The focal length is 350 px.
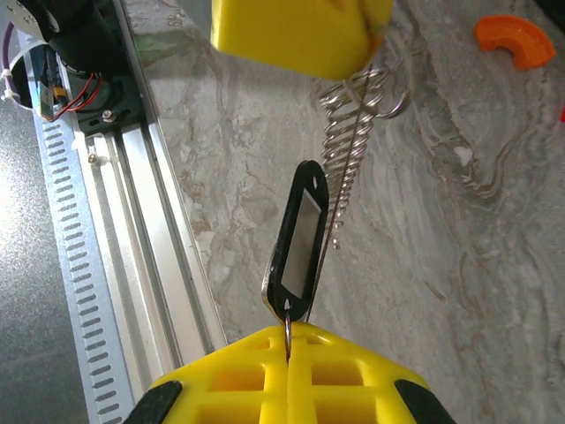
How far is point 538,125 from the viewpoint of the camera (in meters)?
0.368

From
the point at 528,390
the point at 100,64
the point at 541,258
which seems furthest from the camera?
the point at 100,64

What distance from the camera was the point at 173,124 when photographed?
37.6 centimetres

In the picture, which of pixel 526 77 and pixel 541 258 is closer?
pixel 541 258

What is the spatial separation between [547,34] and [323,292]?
0.405 meters

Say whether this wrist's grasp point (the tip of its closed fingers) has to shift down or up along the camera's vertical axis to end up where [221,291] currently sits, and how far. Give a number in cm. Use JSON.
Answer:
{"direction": "down", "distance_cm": 3.9}

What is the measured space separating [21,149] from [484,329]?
19.78 inches

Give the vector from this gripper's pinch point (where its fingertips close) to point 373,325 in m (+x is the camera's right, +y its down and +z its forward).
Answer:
(0.081, 0.067, 0.218)

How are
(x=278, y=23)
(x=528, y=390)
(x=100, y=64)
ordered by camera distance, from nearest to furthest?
(x=278, y=23), (x=528, y=390), (x=100, y=64)

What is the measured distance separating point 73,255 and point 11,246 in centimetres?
6.5

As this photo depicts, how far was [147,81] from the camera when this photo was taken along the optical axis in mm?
394

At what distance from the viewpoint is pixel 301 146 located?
1.200 feet

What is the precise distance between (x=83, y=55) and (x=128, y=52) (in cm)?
6.4

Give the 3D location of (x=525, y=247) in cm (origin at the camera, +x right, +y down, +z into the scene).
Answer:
(23.3, 3.4, 32.9)

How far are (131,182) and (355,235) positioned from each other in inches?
9.40

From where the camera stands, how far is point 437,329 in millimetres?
309

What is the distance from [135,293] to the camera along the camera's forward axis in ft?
1.062

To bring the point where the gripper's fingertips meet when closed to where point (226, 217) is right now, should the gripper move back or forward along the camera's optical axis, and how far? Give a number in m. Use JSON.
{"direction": "forward", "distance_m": 0.250}

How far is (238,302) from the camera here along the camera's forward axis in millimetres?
319

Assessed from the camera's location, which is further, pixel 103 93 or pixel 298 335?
pixel 103 93

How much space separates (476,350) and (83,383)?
34.9 cm

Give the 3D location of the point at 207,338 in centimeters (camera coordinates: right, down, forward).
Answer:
(-6.9, 11.4, 31.1)

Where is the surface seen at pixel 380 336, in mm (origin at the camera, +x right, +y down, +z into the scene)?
(87, 111, 309)

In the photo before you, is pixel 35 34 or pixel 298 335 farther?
pixel 35 34

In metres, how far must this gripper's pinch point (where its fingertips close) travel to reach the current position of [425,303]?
0.262

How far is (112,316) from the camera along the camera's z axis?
0.318 meters

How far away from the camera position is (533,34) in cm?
37.8
